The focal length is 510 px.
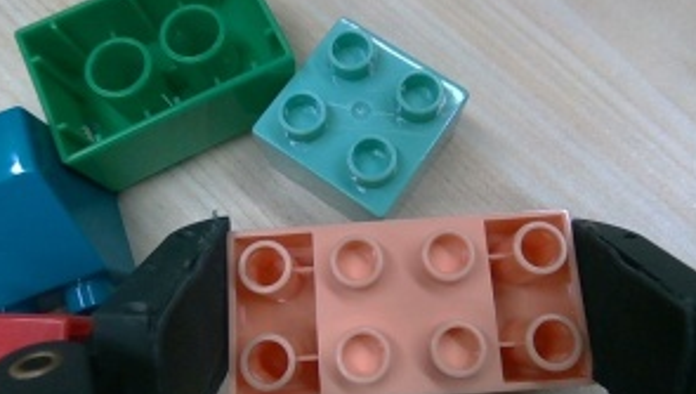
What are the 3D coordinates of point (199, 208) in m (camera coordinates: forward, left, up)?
(0.118, 0.034, -0.003)

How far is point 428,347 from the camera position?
0.077m

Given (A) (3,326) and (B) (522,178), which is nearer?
(A) (3,326)

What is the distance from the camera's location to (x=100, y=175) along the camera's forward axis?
10.5 centimetres

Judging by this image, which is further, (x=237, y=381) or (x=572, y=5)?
(x=572, y=5)

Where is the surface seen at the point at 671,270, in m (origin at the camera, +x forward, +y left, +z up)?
(0.070, -0.045, -0.010)

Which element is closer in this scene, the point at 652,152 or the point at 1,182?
the point at 1,182

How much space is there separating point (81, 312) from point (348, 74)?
0.230ft

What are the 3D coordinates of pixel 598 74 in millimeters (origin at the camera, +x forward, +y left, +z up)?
(123, -60, 29)

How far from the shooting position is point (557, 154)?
0.118 meters

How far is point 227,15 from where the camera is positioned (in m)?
0.111

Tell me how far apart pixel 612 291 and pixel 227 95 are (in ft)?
0.249

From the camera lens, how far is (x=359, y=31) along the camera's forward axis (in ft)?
0.340

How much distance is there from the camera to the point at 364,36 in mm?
103

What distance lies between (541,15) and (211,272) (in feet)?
0.335

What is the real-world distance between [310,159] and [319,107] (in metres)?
0.010

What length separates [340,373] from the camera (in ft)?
0.253

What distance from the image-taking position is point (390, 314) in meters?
0.079

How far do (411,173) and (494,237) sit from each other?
22 millimetres

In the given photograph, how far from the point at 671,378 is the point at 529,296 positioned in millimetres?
24

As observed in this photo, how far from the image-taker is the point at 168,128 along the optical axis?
101mm
